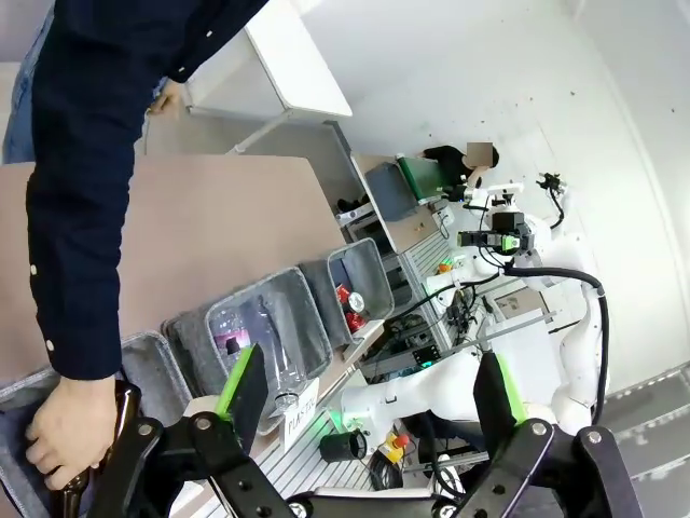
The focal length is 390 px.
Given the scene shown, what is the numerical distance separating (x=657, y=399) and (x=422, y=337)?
325.1 cm

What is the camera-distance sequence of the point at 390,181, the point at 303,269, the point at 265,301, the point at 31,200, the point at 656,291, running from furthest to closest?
1. the point at 656,291
2. the point at 390,181
3. the point at 303,269
4. the point at 265,301
5. the point at 31,200

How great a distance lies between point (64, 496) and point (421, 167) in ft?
7.598

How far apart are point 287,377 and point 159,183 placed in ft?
1.516

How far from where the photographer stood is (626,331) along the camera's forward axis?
11.471ft

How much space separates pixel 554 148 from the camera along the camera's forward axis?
3.424 meters

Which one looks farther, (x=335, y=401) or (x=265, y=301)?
(x=335, y=401)

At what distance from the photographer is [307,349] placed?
817 millimetres

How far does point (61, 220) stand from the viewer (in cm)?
27.3

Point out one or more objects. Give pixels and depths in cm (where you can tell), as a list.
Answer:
- basket (363, 276): 113.7 cm
- red can (346, 295)

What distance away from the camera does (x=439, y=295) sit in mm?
2200

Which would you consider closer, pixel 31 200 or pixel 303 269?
pixel 31 200

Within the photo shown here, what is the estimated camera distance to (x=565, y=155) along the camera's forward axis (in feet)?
11.132

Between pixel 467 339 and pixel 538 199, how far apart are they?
203.5 cm

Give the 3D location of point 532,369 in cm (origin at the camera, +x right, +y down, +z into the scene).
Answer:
(113.8, 63.7, 213.8)

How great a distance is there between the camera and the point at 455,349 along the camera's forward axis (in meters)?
2.230

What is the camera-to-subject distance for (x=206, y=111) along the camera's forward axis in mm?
2412

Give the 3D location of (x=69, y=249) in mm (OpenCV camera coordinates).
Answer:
(-238, -13, 279)
